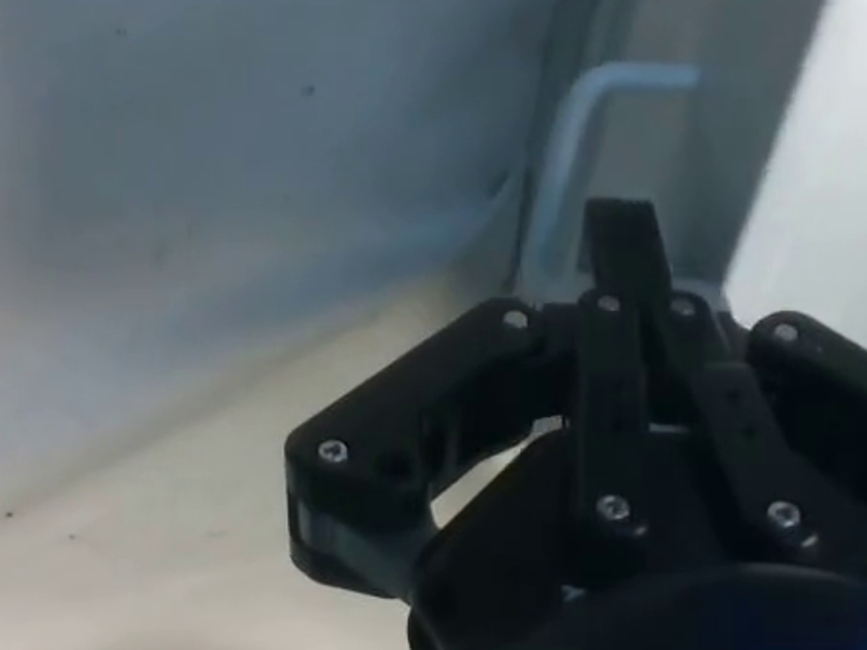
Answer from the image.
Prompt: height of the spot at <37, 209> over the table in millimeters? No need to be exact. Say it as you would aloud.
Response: Zero millimetres

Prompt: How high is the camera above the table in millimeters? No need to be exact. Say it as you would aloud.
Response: Three hundred eighty-six millimetres

